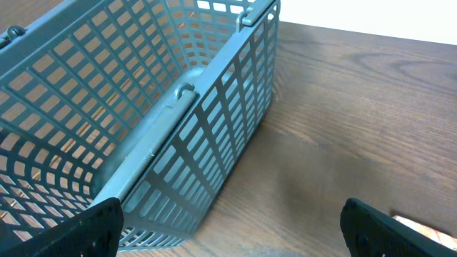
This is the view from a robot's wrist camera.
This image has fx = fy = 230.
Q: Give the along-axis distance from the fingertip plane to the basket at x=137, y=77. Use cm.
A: Around 38.2 cm to go.
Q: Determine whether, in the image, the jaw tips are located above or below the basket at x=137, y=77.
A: In the image, the jaw tips are below the basket at x=137, y=77.
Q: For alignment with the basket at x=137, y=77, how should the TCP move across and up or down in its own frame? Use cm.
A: You'd move 18.3 cm left and 3.7 cm down.
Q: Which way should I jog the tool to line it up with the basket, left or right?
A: Left.
